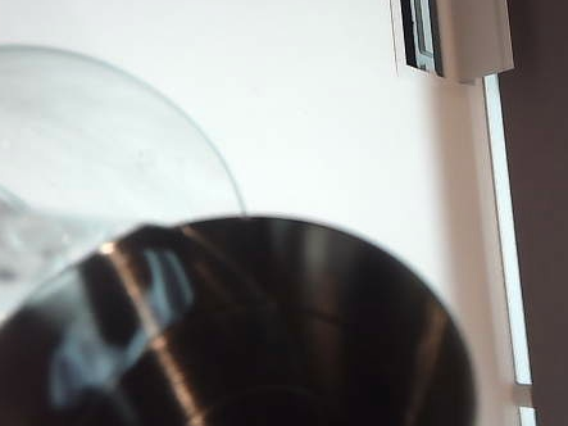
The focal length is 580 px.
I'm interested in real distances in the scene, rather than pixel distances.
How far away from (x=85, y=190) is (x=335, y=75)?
0.729 feet

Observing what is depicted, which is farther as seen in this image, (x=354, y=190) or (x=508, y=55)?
(x=508, y=55)

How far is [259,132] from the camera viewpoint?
0.390m

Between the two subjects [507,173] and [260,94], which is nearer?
[260,94]

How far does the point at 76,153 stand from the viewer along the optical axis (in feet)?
1.001

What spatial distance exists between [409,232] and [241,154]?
182mm

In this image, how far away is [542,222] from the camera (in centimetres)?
54.7

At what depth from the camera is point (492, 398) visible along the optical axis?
0.546 m

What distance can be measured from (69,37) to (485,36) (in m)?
0.401

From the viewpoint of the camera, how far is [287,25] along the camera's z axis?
0.423 metres

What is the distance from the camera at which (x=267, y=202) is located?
38.6cm

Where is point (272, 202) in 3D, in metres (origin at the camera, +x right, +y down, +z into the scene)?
(-0.008, -0.007, 0.390)

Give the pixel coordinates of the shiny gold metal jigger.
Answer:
(212, 395)

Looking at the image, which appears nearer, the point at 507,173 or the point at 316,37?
the point at 316,37

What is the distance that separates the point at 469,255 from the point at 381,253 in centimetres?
13.9

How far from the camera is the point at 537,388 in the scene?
55.0 cm

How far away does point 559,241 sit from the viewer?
0.534m

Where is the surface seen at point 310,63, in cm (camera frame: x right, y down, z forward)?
(2.0, -11.0, 43.4)
